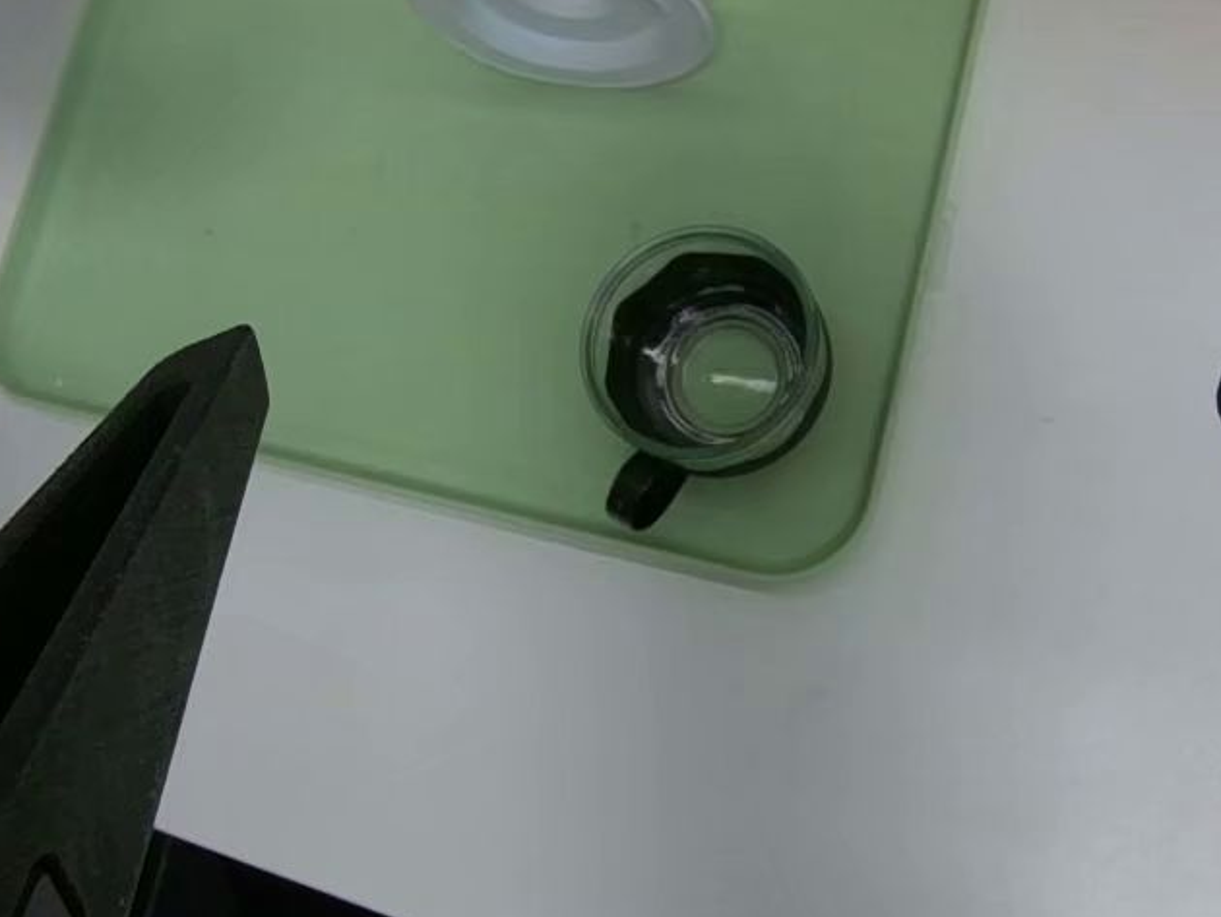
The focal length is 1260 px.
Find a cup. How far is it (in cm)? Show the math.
Position in the image: (710, 361)
Edges: (633, 253), (747, 473)
Size in the image = √((747 − 633)² + (473 − 253)²) = 248 px
Real size ≈ 8.0 cm
Distance = focal length × real size ÷ size in the image = 1260 × 8.0 ÷ 248 = 40.6 cm
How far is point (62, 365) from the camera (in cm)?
52.6
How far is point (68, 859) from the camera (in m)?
0.076
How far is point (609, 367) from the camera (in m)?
0.406
